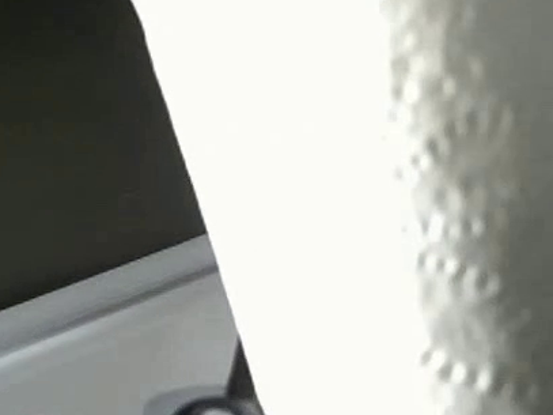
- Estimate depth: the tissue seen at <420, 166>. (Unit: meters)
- 0.115 m
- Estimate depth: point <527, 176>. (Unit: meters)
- 0.116 m
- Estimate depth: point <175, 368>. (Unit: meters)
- 0.427 m
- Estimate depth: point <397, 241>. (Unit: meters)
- 0.118 m
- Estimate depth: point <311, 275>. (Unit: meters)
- 0.124 m
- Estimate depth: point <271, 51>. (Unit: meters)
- 0.118 m
